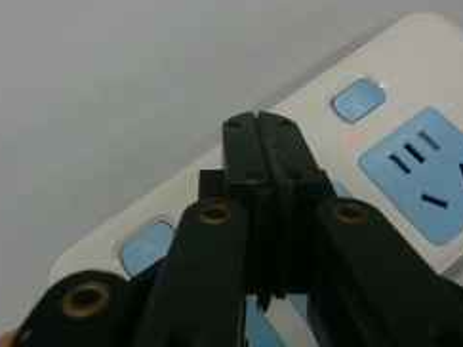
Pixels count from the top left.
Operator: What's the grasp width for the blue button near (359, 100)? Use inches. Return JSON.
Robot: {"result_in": 0.4}
